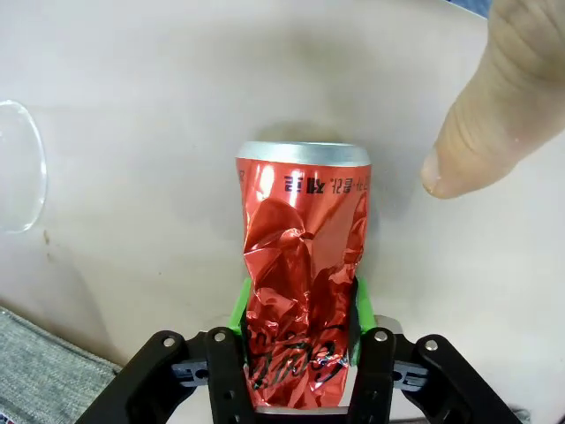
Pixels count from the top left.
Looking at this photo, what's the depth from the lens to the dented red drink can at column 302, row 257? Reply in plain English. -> The estimated depth of the dented red drink can at column 302, row 257 from the camera is 0.116 m.
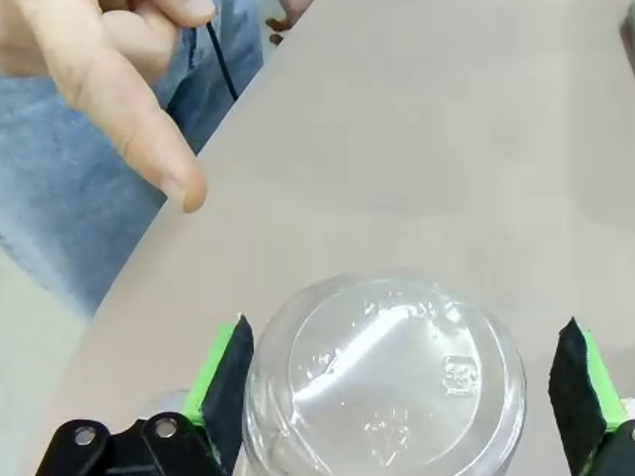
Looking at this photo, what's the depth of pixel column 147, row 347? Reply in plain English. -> The estimated depth of pixel column 147, row 347 from the camera is 0.224 m.
